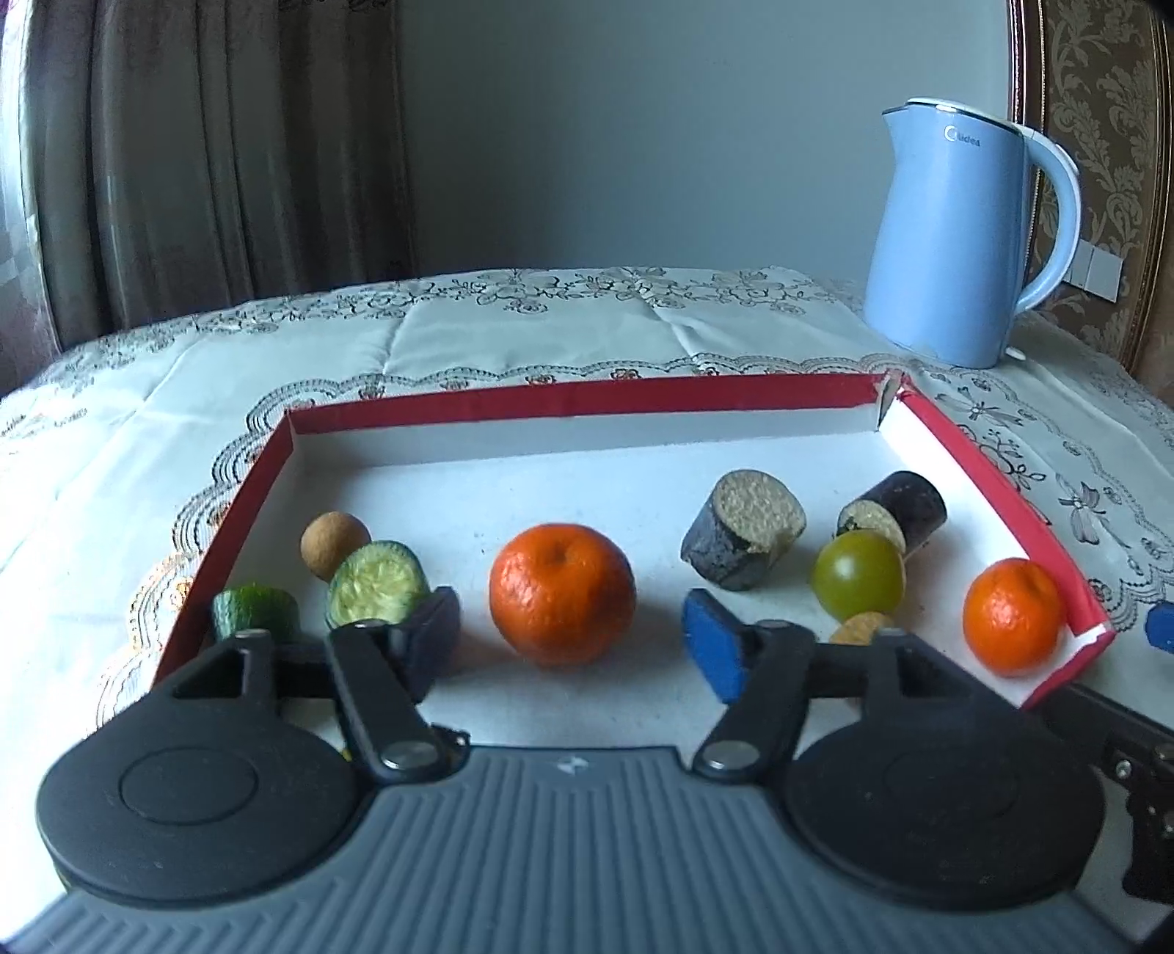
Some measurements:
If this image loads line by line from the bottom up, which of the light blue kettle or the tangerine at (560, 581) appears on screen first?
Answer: the tangerine
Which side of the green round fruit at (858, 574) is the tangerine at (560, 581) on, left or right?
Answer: left
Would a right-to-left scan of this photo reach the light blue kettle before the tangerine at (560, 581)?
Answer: yes
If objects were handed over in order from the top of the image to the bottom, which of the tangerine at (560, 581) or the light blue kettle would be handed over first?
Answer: the light blue kettle
